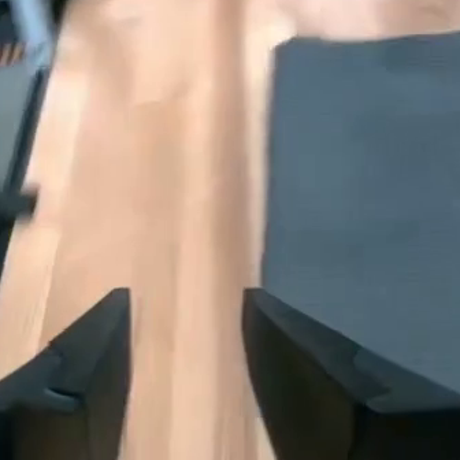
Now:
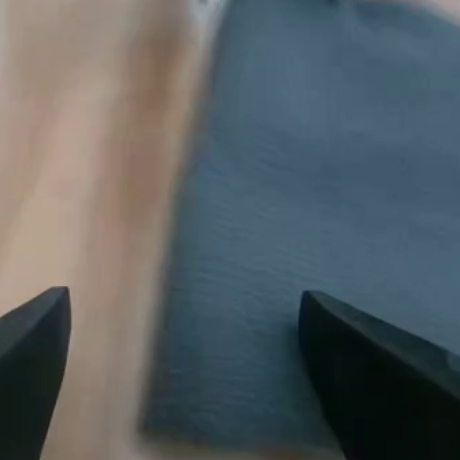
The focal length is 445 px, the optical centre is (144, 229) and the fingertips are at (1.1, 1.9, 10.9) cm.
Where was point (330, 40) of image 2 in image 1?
[359, 96]
